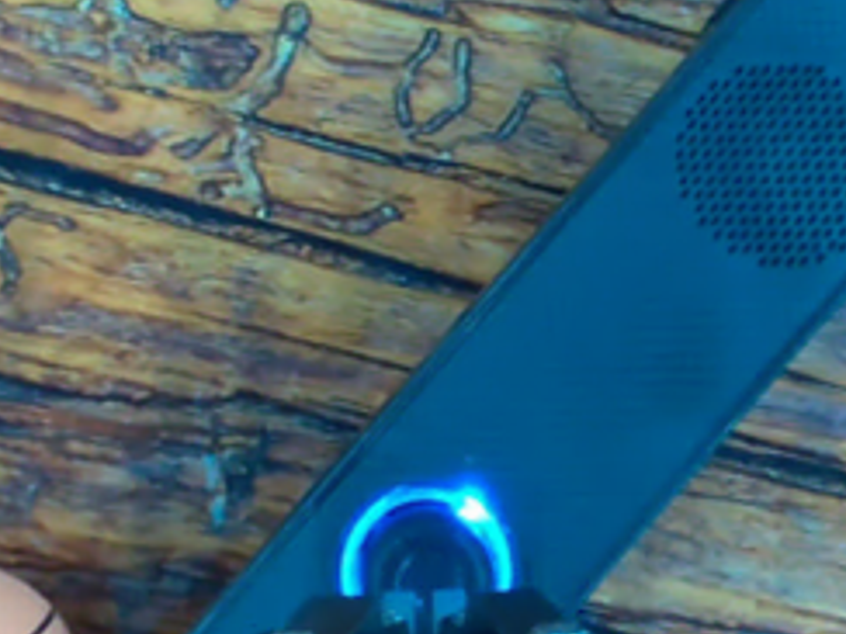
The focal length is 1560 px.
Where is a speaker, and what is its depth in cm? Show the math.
Pixel: (826, 109)
Endpoints: (488, 288), (696, 466)
Size in the image = √((696 − 488)² + (466 − 288)²) = 274 px
Real size ≈ 5.8 cm
Distance = focal length × real size / size in the image = 1560 × 5.8 / 274 = 33.0 cm
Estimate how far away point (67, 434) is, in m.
0.379
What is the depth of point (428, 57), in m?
0.382
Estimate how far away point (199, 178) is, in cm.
37.9
